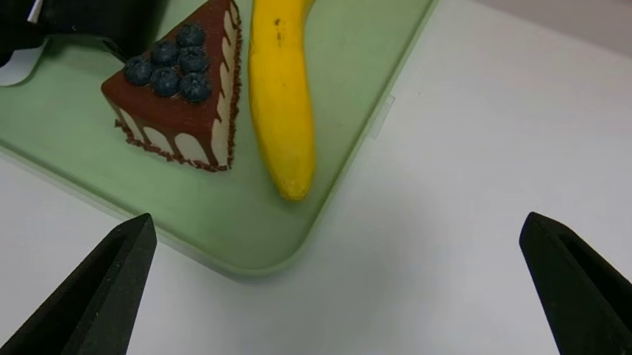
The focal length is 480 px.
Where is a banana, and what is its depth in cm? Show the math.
Location: (279, 96)
Edges: (250, 87), (308, 91)
Size in the image = √((308 - 250)² + (91 - 87)²) = 58 px
Real size ≈ 3.2 cm
Distance = focal length · real size / size in the image = 480 · 3.2 / 58 = 26.5 cm
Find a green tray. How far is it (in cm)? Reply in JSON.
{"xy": [44, 120], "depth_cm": 30.0}
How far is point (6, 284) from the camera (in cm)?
27.8
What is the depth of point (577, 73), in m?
0.287
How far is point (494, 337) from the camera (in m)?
0.254
